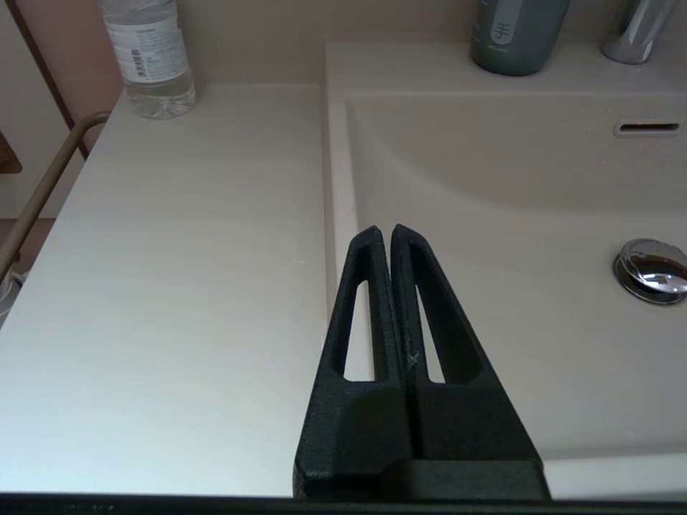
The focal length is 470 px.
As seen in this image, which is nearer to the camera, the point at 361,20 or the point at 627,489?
the point at 627,489

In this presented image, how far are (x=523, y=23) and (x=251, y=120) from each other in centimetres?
26.9

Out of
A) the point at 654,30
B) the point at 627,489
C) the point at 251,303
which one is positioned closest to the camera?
the point at 627,489

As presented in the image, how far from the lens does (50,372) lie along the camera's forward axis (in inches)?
10.94

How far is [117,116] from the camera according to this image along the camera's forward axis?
0.470m

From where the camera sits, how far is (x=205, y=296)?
1.054ft

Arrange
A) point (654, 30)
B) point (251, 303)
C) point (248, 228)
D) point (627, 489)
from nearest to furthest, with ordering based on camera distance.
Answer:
point (627, 489) → point (251, 303) → point (248, 228) → point (654, 30)

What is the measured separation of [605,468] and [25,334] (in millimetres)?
339

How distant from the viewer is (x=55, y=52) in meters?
0.497

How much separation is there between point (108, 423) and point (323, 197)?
0.233 m

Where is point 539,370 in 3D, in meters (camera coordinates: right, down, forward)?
(0.155, 0.090, 0.363)

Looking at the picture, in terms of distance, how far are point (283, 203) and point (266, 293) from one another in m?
0.097

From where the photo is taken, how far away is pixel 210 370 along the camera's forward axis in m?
0.282

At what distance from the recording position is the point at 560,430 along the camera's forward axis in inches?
12.96

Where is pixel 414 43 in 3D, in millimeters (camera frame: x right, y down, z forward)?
(73, -220, 480)

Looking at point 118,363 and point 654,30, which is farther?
point 654,30

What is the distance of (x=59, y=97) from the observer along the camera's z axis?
53.2cm

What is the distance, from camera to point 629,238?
468 millimetres

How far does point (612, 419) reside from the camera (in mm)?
338

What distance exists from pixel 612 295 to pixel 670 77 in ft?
0.720

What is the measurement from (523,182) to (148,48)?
0.378 metres

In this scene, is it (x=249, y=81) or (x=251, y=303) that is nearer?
(x=251, y=303)

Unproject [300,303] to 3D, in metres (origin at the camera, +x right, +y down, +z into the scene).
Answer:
(-0.030, 0.033, 0.321)
